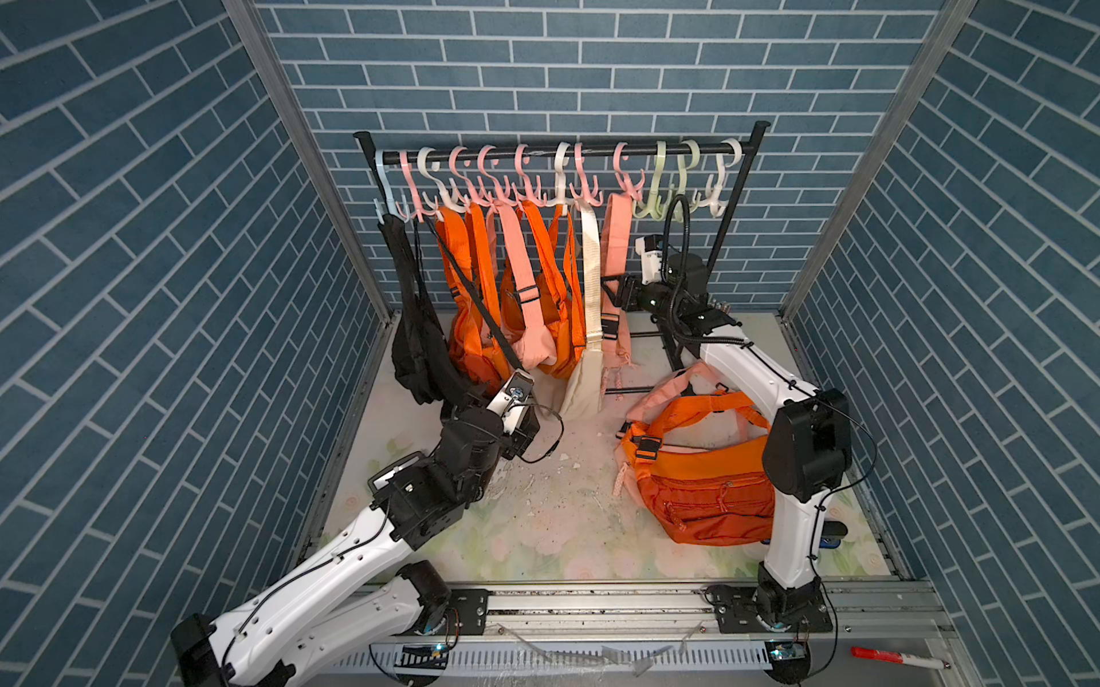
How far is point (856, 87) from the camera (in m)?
0.82
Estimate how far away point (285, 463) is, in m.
0.83
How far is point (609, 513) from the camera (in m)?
0.87
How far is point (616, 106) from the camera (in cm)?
83.7
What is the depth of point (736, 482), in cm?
83.9
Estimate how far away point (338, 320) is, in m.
1.04
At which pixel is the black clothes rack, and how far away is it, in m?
(380, 156), 0.644 m
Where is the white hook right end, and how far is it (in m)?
(713, 199), 0.769 m
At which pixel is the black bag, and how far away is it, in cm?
(423, 366), 83.8 cm
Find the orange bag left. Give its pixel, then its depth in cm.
(477, 345), 88.2 cm
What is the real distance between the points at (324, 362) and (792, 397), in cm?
95.1
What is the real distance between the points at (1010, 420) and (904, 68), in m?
0.66
